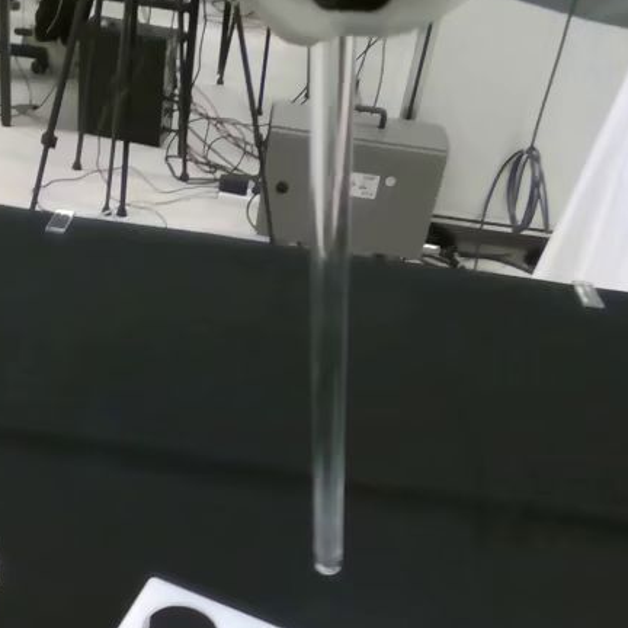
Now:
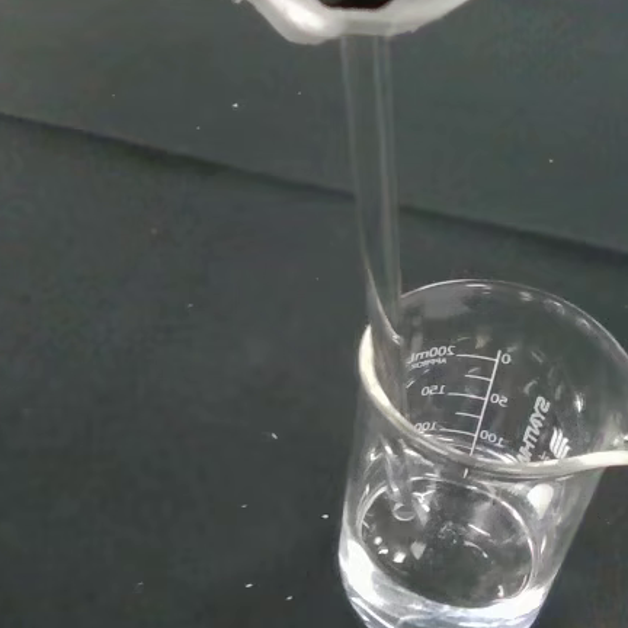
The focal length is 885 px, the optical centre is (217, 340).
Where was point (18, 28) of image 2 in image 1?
out of view
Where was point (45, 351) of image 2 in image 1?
out of view
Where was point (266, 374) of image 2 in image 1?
out of view
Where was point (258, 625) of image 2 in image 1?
out of view
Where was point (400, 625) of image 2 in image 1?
out of view
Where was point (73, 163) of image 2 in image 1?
out of view
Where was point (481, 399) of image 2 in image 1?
out of view
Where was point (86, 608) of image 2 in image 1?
out of view
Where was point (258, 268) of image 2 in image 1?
out of view
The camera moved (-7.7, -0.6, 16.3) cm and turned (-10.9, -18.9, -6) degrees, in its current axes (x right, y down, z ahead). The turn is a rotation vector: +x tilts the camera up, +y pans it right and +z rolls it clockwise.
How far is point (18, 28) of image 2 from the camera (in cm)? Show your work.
Same point in image 1: out of view, so can't triangulate
Depth ≈ 57.8 cm
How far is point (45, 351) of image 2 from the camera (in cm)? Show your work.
Same point in image 1: out of view, so can't triangulate
Depth ≈ 36.6 cm
